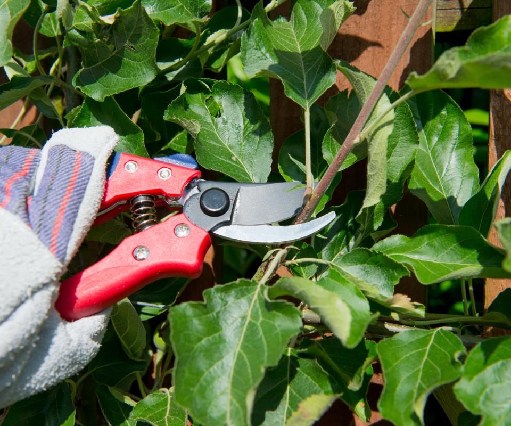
Question: Give me the depth of point <386, 275>. [centimeters] A rough figure will do.
Answer: about 43 centimetres

Question: I'm wondering how far the sunlit leaf at <442, 156> is from the green leaf at <373, 146>. [centimeters] A rough figure will do.
Answer: about 8 centimetres

Question: In this picture, how far from the camera is the metal spring? [centimeters] A rough figure will do.
Answer: about 44 centimetres

Question: How far from the camera would you say the curved steel blade at <273, 231> is? [centimeters] A rough figure will do.
Answer: about 44 centimetres

Question: the camera and the sunlit leaf at <442, 156> less than 110 centimetres apart? Return a boolean.
Answer: true

Question: How far away from the viewer does point <159, 11> sit? [centimeters] A rough figure will do.
Answer: about 49 centimetres

Question: Depth-wise, which is further back, point <164, 43> or the pruning shears?
Answer: point <164, 43>

